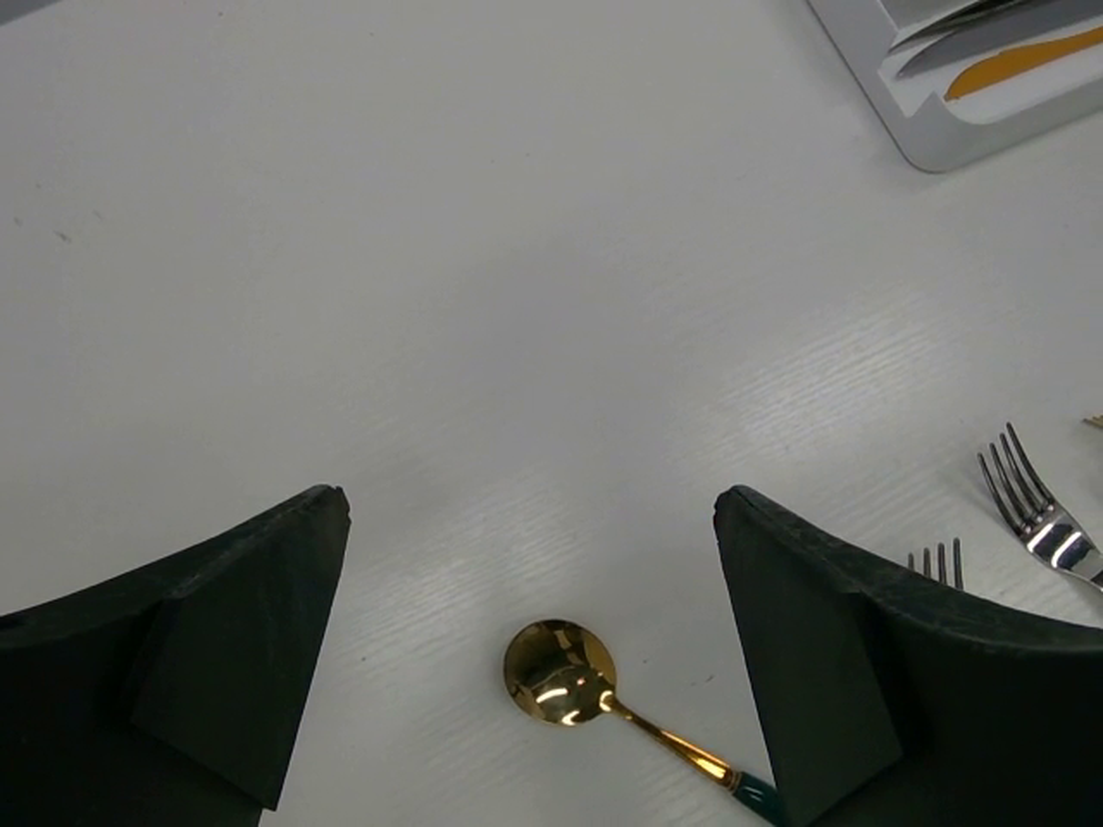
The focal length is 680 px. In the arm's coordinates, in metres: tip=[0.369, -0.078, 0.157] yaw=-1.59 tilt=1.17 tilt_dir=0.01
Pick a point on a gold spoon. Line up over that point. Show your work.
Gold spoon: at (560, 672)
Going straight down, the gripper lands at: (562, 555)
Offset right in the image ~ 0.000 m
Offset up in the image ~ -0.046 m
Image right, in the arm's axes = (cos(yaw), sin(yaw)) = (cos(-1.59), sin(-1.59)) = (-0.019, -1.000)
Image up, in the arm's axes = (-sin(yaw), cos(yaw)) = (1.000, -0.019)
Move = offset right * image right + offset up * image up = 0.000 * (-0.019, -1.000) + (-0.046) * (1.000, -0.019) = (-0.046, 0.001) m
Target = tip + move = (0.369, -0.078) + (-0.046, 0.001) = (0.323, -0.077) m
Length of the move = sqrt((-0.046)**2 + 0.001**2) = 0.046 m
Already lined up (within 0.02 m)? 0.046 >= 0.02, so no
